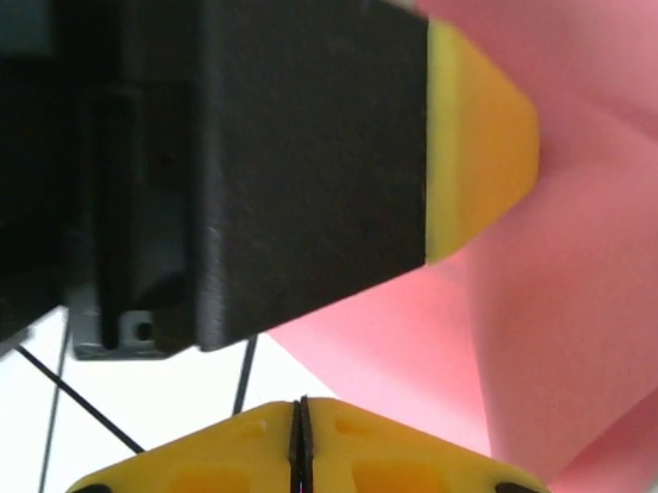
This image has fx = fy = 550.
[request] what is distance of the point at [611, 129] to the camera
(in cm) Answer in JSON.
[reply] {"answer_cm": 11.3}
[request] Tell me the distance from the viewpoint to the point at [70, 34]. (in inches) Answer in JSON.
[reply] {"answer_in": 2.8}
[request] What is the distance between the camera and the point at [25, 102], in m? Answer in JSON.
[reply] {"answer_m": 0.066}
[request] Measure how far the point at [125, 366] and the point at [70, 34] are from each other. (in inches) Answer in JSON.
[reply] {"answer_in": 6.2}
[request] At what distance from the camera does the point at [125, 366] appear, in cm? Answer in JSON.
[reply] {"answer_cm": 20.4}
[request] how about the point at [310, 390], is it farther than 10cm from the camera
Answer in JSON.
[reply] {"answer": true}
